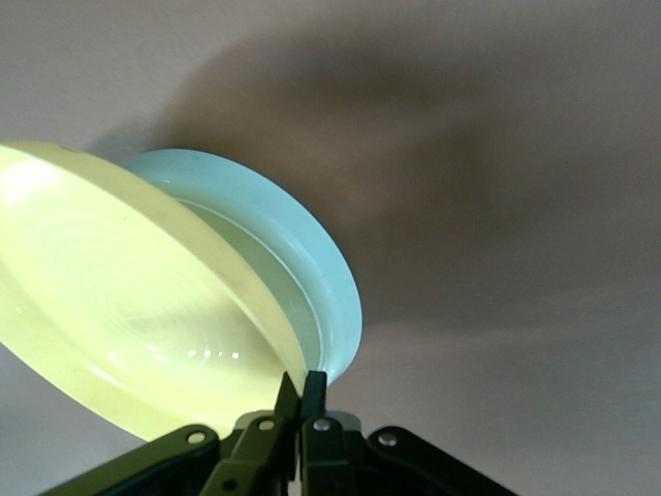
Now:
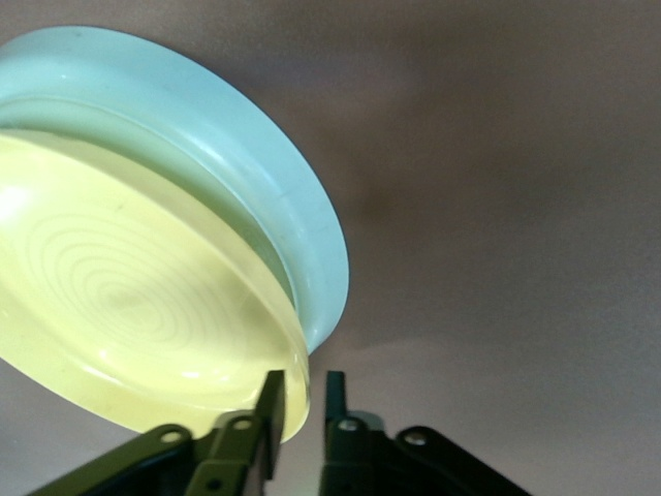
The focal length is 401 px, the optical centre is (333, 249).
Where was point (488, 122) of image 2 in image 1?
[466, 241]
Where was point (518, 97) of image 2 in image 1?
[487, 229]
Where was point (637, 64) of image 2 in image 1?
[560, 221]
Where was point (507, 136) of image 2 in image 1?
[479, 251]
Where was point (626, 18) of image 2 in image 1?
[551, 195]
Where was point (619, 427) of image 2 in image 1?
[565, 469]
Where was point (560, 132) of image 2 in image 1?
[514, 253]
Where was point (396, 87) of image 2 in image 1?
[406, 212]
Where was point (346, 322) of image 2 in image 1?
[355, 366]
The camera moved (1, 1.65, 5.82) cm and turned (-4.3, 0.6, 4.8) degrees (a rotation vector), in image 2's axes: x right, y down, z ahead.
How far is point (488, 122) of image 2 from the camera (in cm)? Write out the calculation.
Same point in image 1: (466, 241)
Lens distortion: small
Without the rotation = (466, 241) rotated by (4.3, -0.6, -4.8) degrees = (460, 200)
Shift in y = 200 - 122 = 78 px
Pixels from centre = 200 - 249 = -49 px
Depth = (focal length × move down - pixels from centre × move ahead) / shift = (401 × 1.65 - (-49) × 5.82) / 78 = (661.65 - (-285.18)) / 78 = 946.83 / 78 = 12.1 cm
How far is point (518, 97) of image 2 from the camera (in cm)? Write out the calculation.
Same point in image 1: (487, 229)
Lens distortion: small
Without the rotation = (487, 229) rotated by (4.3, -0.6, -4.8) degrees = (480, 186)
Shift in y = 186 - 97 = 89 px
Pixels from centre = 186 - 249 = -63 px
Depth = (focal length × move down - pixels from centre × move ahead) / shift = (401 × 1.65 - (-63) × 5.82) / 89 = (661.65 - (-366.66)) / 89 = 1028.31 / 89 = 11.6 cm
